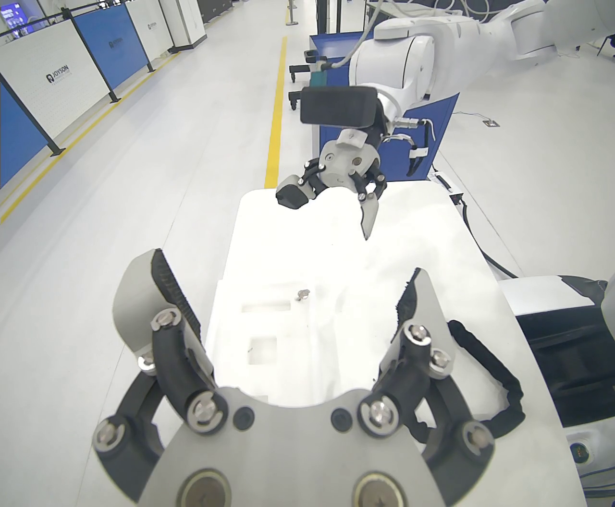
Tell me the distance from the viewpoint to the small metal key at (x=303, y=295). (in cm) Just the number. Answer: 46
Which sits further from the lens, the point at (x=290, y=138) or the point at (x=144, y=56)? Answer: point at (x=144, y=56)
Need depth of the point at (x=86, y=155) from the camera. (in cm) Just the number. Answer: 226
